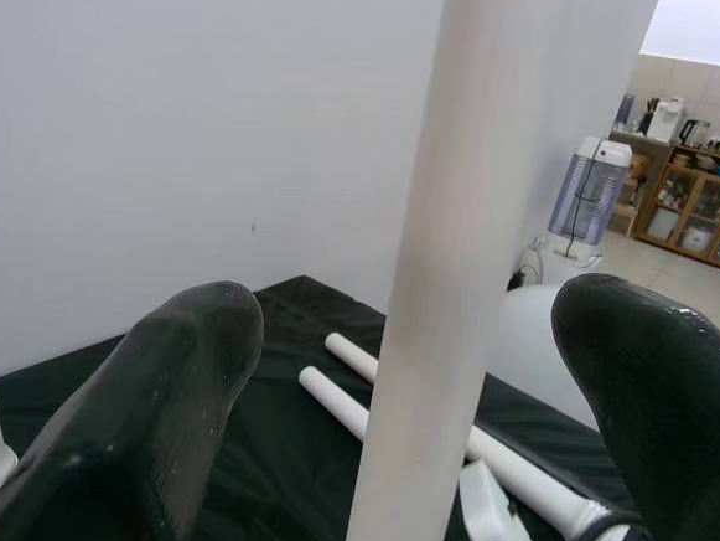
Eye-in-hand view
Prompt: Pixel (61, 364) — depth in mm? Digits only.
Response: 575

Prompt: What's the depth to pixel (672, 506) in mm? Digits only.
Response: 68

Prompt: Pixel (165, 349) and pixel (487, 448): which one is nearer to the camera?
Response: pixel (165, 349)

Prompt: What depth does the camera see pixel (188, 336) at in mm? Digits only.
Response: 72

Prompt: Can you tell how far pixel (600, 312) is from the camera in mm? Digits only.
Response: 87

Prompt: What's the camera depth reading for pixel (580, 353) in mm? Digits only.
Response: 91

